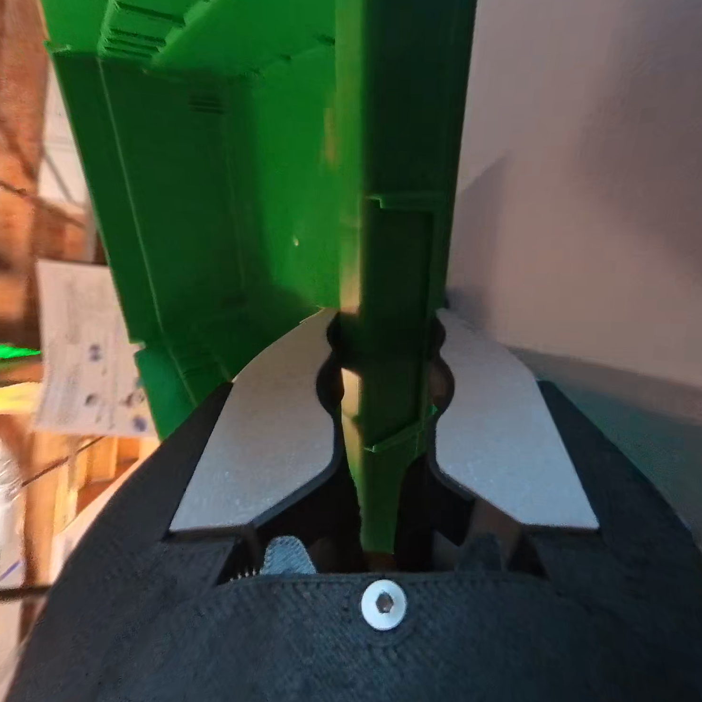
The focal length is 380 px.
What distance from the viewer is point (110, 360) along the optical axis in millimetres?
687

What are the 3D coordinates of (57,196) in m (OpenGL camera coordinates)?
(-3.075, 1.654, -4.360)

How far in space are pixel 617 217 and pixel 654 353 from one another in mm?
97

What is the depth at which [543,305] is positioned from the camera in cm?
30.4

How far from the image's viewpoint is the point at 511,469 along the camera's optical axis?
2.72 inches

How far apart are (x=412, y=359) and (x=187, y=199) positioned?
0.908 feet

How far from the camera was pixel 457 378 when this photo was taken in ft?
0.300

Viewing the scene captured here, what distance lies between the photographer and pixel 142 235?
318mm

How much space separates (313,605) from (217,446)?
1.54 inches

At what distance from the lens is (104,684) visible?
47 millimetres

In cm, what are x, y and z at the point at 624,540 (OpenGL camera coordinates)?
(4.3, -3.0, -5.7)

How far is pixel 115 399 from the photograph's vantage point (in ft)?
2.265

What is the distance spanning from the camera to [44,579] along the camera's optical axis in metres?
4.479

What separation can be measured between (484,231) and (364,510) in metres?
0.360

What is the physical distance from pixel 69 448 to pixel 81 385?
15.168 feet

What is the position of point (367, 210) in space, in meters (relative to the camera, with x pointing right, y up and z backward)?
(0.005, 0.037, -0.098)

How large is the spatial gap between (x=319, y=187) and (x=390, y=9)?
0.424 ft

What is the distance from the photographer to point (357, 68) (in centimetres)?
8.6
